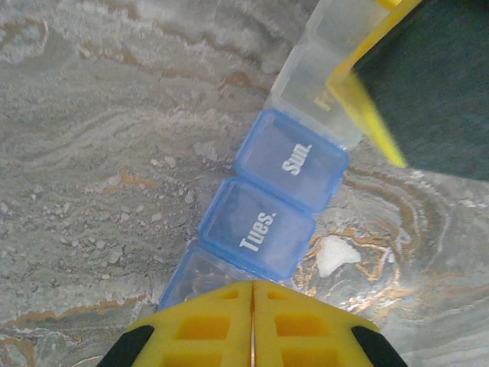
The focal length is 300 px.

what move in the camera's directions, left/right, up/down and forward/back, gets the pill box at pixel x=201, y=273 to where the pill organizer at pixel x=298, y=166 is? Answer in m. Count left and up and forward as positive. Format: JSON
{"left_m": -0.037, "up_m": 0.042, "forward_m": -0.005}
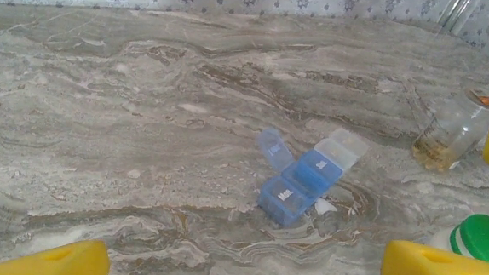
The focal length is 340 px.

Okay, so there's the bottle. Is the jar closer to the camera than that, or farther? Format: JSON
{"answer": "farther"}
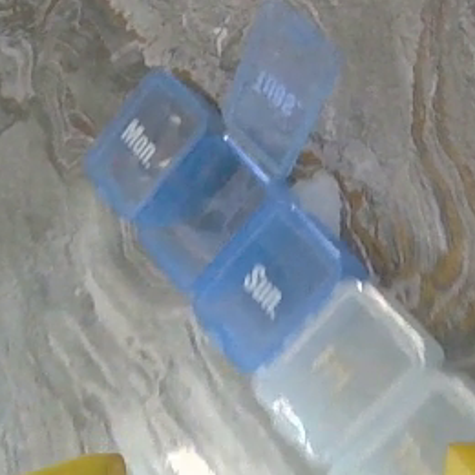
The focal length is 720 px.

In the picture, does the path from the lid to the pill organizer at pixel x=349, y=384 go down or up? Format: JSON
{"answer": "down"}
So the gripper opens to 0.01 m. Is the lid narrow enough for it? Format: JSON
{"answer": false}
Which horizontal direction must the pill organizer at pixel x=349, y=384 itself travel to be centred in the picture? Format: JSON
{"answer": "left"}
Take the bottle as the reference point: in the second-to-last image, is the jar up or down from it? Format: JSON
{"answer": "up"}
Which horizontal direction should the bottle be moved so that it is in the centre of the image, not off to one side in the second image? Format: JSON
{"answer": "left"}
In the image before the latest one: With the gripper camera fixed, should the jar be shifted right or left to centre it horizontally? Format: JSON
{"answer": "left"}
